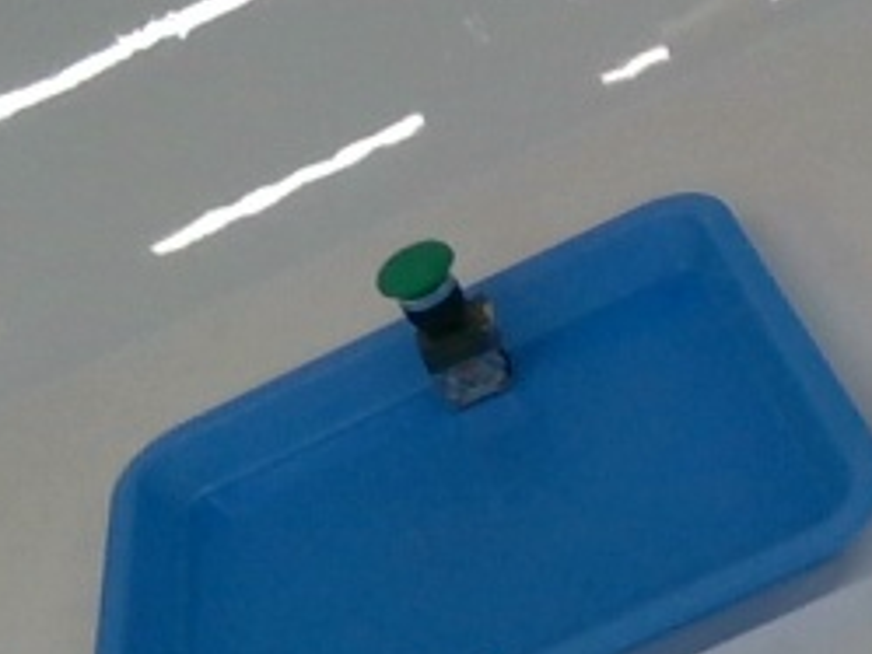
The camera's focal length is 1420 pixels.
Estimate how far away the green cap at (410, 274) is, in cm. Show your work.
Real size ≈ 3.7 cm
Opposite edges: (379, 290), (454, 253)
Size in the image = sqrt((454 - 379)^2 + (290 - 253)^2) = 84 px
Depth = focal length * real size / size in the image = 1420 * 3.7 / 84 = 62.5 cm
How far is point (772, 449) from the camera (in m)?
0.569
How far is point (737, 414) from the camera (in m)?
0.592
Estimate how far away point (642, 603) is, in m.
0.530
